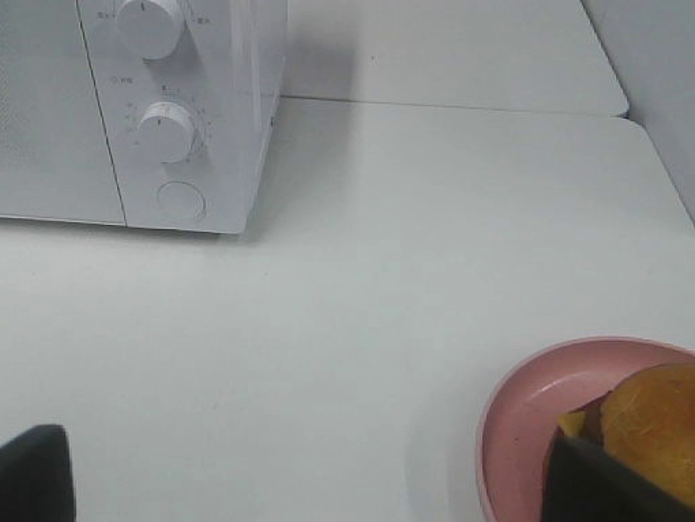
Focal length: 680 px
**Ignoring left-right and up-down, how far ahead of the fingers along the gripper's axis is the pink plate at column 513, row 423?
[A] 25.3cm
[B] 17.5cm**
A

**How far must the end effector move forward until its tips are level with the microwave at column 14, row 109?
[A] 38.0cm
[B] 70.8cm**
A

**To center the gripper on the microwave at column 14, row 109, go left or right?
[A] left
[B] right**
A

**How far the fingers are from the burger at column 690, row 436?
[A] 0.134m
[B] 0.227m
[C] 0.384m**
B

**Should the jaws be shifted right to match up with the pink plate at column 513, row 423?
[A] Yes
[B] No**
A

